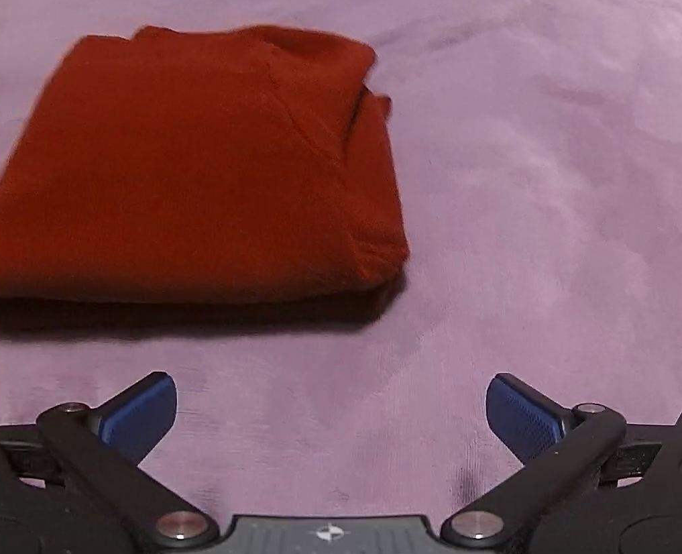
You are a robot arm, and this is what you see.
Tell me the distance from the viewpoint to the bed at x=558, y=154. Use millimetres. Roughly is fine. About 294 mm
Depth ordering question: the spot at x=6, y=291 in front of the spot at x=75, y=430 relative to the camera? No
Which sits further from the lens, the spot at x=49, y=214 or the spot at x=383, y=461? The spot at x=49, y=214
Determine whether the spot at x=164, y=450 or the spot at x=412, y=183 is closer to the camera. The spot at x=164, y=450
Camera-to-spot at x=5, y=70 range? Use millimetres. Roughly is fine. About 406 mm
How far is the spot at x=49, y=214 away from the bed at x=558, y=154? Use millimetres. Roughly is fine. About 304 mm
